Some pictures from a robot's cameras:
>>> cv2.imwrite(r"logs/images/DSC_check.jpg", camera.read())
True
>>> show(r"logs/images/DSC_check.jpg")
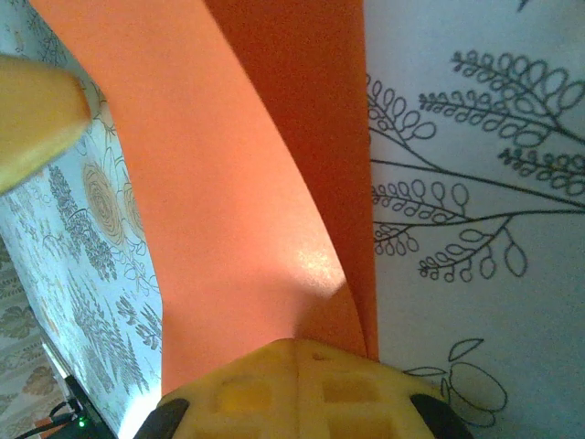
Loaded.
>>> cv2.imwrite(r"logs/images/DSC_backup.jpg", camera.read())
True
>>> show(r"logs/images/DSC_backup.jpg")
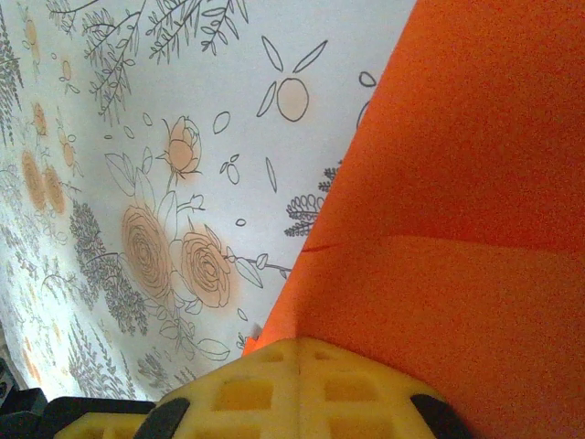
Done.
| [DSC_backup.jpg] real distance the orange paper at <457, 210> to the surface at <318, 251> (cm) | 3.2 |
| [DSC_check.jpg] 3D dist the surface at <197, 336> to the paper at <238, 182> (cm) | 7.5 |
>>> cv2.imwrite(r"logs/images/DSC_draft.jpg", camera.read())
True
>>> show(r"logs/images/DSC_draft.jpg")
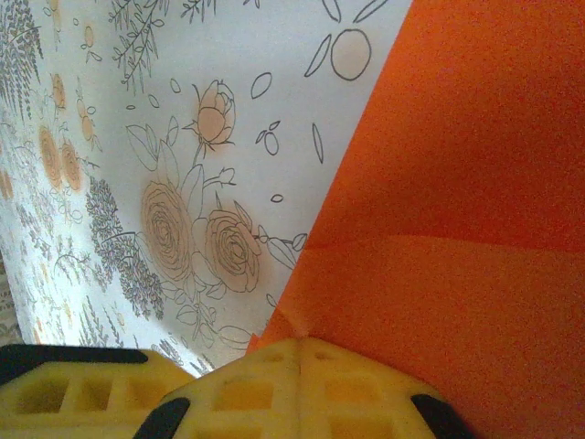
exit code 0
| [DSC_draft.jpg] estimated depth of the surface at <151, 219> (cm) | 14.3 |
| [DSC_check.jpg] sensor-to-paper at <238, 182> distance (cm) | 8.6 |
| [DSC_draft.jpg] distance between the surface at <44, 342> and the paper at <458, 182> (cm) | 50.2 |
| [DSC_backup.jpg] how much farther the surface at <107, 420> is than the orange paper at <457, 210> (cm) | 7.3 |
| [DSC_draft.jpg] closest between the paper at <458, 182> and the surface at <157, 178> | paper at <458, 182> |
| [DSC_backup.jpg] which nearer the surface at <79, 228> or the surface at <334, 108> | surface at <334, 108> |
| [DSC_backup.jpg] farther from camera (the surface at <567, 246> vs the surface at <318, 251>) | surface at <318, 251> |
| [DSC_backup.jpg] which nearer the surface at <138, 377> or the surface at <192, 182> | surface at <192, 182> |
